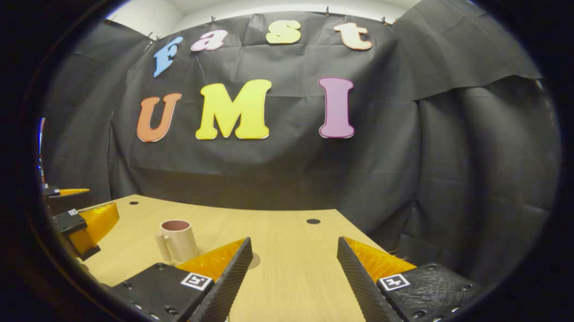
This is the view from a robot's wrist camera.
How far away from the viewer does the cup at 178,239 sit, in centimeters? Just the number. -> 30.9
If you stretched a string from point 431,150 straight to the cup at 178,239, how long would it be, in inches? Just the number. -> 38.0
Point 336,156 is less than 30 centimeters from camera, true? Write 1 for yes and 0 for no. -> 0
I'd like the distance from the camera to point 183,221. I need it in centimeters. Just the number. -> 38.8
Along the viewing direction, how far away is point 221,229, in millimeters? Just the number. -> 529
